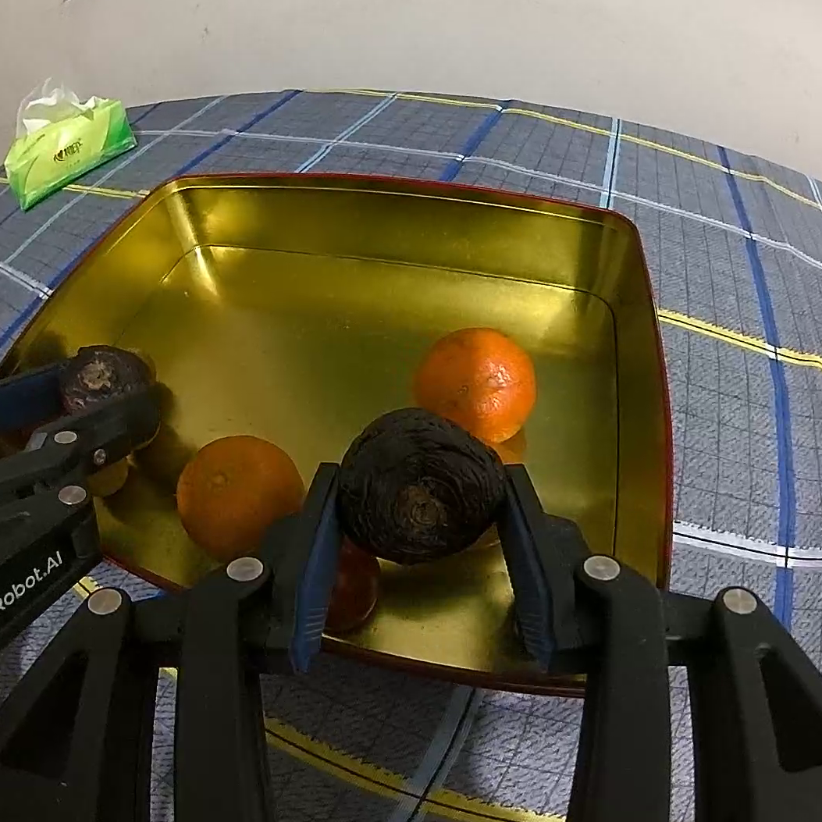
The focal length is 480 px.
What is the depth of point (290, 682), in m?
0.118
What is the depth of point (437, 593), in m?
0.137
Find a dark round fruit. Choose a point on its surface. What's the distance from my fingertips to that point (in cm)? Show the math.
Where the fingertips would meet: pixel (423, 487), depth ≈ 12.9 cm
Dark round fruit: pixel (423, 488), depth ≈ 10.1 cm
Ahead = object depth − fingertip depth = 10.1 − 12.9 = -2.8 cm
Right of the fingertips ≈ 0.0 cm
Down from the fingertips ≈ -0.8 cm
Distance = √(ahead² + right² + down²) = √((-2.8)² + 0.0² + (-0.8)²) = 2.9 cm
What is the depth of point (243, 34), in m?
0.522
